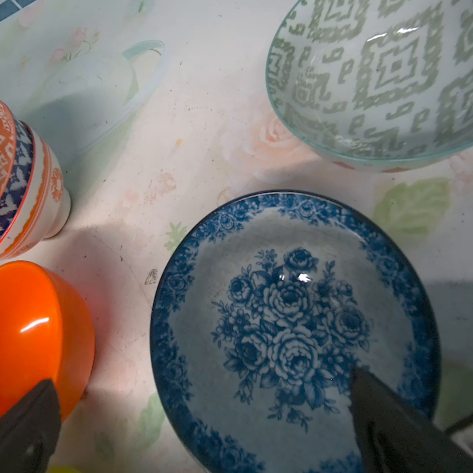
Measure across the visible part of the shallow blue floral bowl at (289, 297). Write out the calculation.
True size ≈ 11.7 cm
Edges: (150, 332), (437, 332)
Apparent size = 437 - 150 = 287 px
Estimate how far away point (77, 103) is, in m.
0.332
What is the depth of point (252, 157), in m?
0.220
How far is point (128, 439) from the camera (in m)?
0.196
